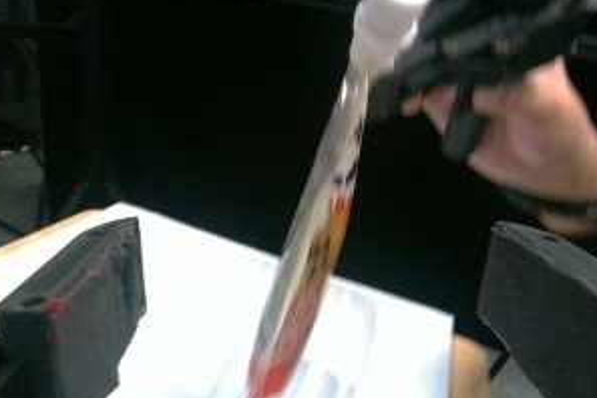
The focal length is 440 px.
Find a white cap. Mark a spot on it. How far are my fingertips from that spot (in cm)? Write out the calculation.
Where the fingertips would meet: at (310, 260), depth ≈ 11.4 cm
White cap: at (390, 35), depth ≈ 18.8 cm
Ahead = object depth - fingertip depth = 18.8 - 11.4 = 7.4 cm
Right of the fingertips ≈ 4.1 cm
Down from the fingertips ≈ -9.3 cm
Total distance = √(ahead² + right² + down²) = √(7.4² + 4.1² + (-9.3)²) = 12.6 cm
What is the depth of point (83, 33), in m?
1.273
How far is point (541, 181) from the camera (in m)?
0.306
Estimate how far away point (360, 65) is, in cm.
18.8
